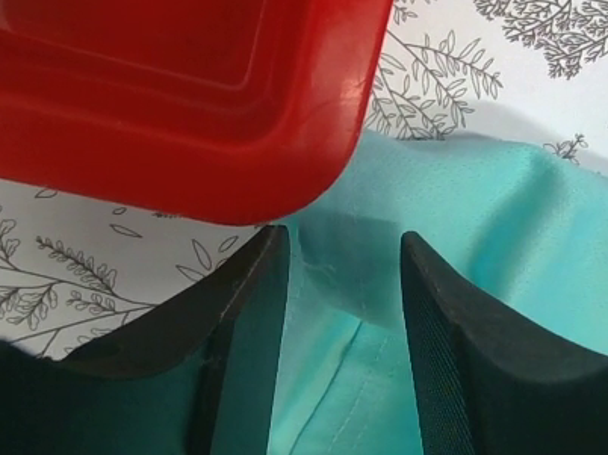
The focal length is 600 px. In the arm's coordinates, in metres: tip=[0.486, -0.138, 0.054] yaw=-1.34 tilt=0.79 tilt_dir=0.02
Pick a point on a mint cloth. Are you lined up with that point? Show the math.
Mint cloth: pixel (573, 245)
Going straight down, the gripper lands at: (326, 227)
Offset right in the picture ≈ 0.074 m
Offset up in the picture ≈ -0.007 m
Picture right, in the arm's axes = (cos(yaw), sin(yaw)) = (cos(-1.34), sin(-1.34)) = (0.229, -0.973)
Picture up, in the arm's axes = (-sin(yaw), cos(yaw)) = (0.973, 0.229)
Move = offset right * picture right + offset up * picture up = 0.074 * (0.229, -0.973) + (-0.007) * (0.973, 0.229) = (0.010, -0.074) m
Goal = tip + move = (0.486, -0.138) + (0.010, -0.074) = (0.496, -0.212) m
Distance to move = sqrt(0.010^2 + (-0.074)^2) = 0.075 m
Lined up (within 0.02 m)? 0.075 >= 0.02, so no
